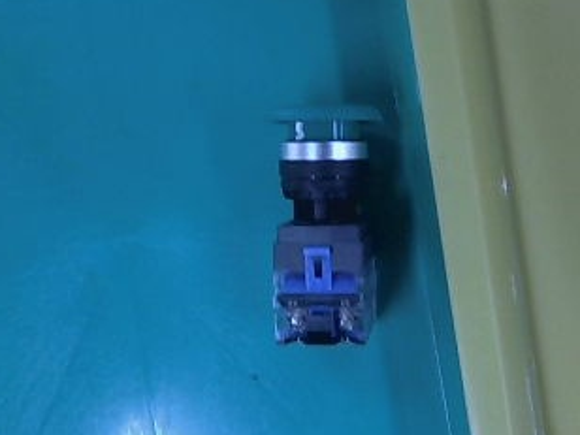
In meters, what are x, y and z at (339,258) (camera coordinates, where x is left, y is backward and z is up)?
(-0.017, -0.293, -0.014)

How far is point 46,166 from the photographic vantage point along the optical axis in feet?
1.147

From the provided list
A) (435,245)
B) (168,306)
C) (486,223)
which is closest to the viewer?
(486,223)

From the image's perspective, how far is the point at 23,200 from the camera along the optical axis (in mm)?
352

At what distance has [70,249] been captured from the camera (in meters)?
0.348

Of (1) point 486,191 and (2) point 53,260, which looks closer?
(1) point 486,191

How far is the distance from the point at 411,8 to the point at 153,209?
0.407ft

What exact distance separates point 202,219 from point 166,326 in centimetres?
4.3

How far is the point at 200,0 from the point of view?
1.105 feet

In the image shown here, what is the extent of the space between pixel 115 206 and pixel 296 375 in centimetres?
9.4

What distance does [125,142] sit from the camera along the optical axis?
0.344m

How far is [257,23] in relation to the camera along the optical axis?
33.3cm

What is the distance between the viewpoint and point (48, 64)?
0.349m

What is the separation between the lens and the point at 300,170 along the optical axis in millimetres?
294

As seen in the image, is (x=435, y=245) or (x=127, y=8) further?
(x=127, y=8)

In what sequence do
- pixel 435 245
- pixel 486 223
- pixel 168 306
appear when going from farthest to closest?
pixel 168 306 > pixel 435 245 > pixel 486 223

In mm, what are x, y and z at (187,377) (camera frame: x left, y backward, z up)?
(39, -340, -61)

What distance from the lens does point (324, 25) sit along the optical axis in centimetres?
32.8

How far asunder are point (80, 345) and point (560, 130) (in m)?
0.199

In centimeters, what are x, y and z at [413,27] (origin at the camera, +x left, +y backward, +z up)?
(-4.1, -29.3, 6.4)

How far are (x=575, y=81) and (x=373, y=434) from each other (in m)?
0.150

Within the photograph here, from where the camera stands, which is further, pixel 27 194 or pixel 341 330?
pixel 27 194

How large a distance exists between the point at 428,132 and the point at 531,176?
0.049 metres
